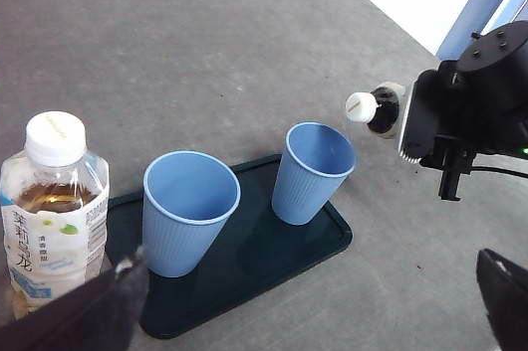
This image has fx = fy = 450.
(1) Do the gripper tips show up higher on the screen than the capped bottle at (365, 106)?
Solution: no
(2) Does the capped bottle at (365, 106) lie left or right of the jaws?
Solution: right
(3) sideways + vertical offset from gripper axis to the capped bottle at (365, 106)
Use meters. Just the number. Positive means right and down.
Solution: (0.049, 0.036)
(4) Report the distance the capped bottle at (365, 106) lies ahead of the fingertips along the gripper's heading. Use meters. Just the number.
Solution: 0.320
